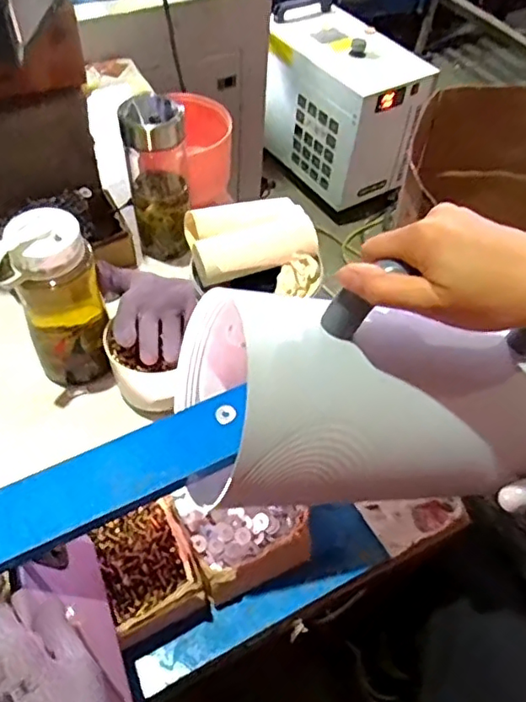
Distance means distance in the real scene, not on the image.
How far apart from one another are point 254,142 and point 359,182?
467 mm

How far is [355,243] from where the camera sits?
6.186 ft

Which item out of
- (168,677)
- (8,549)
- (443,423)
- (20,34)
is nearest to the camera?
(8,549)

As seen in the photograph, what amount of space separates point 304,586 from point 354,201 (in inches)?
60.64

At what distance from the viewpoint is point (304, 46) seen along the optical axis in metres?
1.687

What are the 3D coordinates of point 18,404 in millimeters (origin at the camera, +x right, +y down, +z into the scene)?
(-263, 58, 627)

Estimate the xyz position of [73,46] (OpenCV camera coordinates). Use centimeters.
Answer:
(-21.0, -33.7, 64.4)

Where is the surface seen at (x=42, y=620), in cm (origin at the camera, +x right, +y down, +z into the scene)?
(-13.7, 16.7, 36.5)

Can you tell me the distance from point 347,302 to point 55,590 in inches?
10.94

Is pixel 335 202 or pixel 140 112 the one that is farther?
pixel 335 202

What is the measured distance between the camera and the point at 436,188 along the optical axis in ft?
5.130

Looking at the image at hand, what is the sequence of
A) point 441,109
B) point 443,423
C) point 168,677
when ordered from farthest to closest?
point 441,109 → point 168,677 → point 443,423

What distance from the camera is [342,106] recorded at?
1.658 meters

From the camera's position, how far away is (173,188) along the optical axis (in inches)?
28.15

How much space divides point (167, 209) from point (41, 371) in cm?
25.0

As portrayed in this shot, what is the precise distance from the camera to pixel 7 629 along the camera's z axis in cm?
31.2

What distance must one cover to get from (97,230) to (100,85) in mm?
461

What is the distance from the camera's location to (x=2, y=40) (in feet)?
1.647

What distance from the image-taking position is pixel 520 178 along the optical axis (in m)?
1.448

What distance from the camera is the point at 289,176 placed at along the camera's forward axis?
1.968m

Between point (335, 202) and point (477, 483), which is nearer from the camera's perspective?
point (477, 483)

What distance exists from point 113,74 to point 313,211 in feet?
3.354

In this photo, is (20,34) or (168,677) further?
(20,34)
